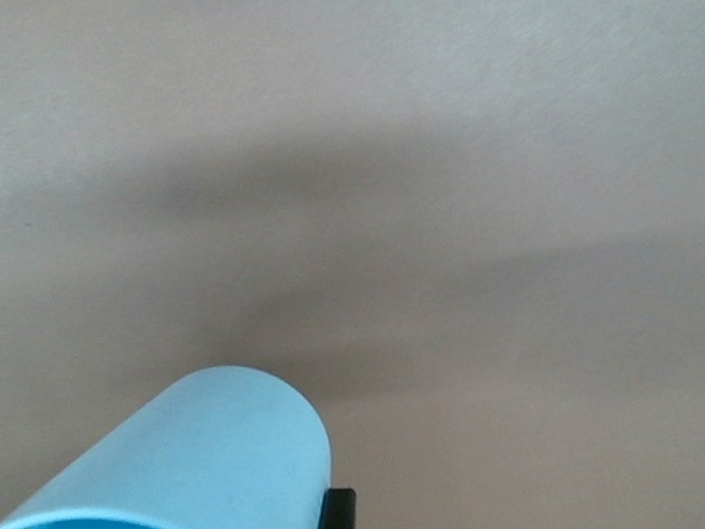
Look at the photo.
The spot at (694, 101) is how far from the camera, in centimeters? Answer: Around 26.0 cm
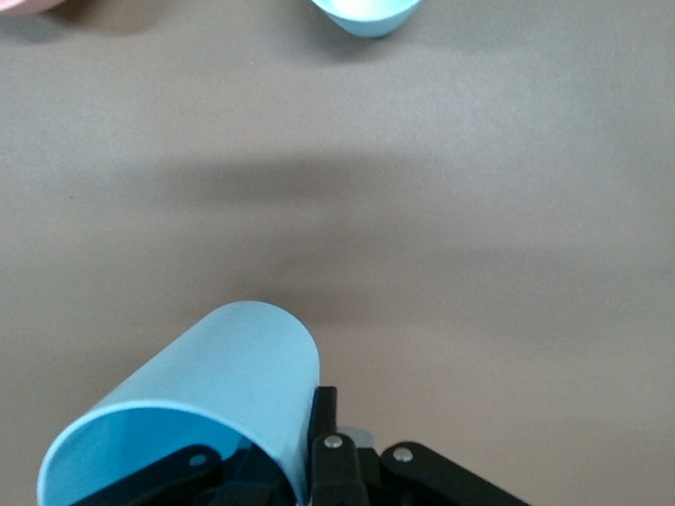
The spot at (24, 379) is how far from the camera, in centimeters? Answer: Around 35.5 cm
